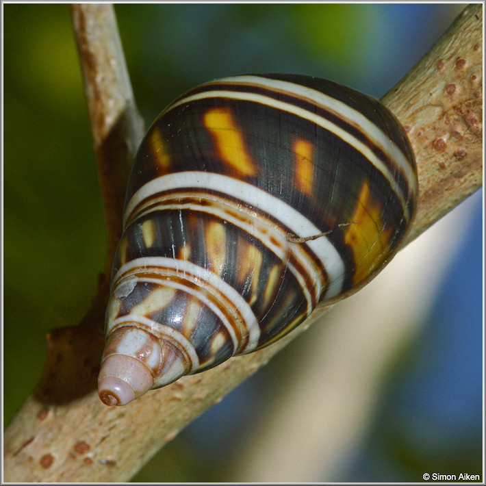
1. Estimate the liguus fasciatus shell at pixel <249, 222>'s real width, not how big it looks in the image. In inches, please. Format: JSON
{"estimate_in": 1.1}
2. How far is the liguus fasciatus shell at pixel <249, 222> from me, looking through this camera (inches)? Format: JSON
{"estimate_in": 3.3}
